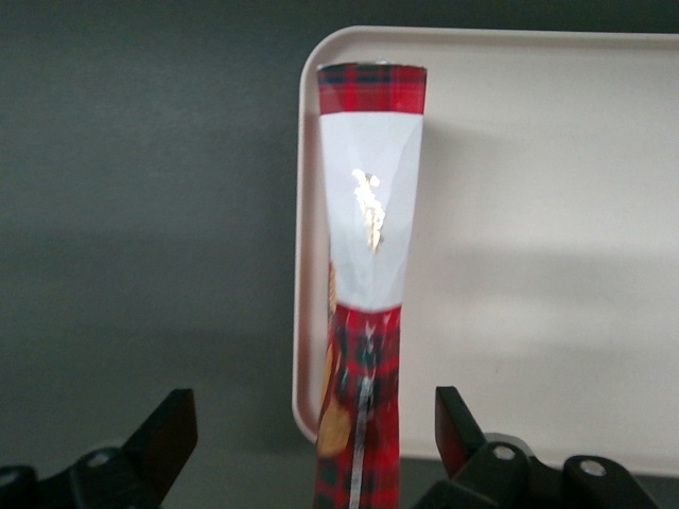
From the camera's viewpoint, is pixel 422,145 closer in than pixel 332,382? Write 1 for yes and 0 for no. 0
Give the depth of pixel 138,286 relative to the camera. Roughly 27.7 centimetres.
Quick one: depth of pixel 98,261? Somewhere near 27.6 centimetres.
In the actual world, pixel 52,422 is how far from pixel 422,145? About 32.5 centimetres apart.
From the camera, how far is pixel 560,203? Looks like 25.0 centimetres.
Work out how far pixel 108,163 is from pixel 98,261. Somewhere around 6.6 centimetres.
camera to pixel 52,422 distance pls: Somewhere near 29.9 centimetres.
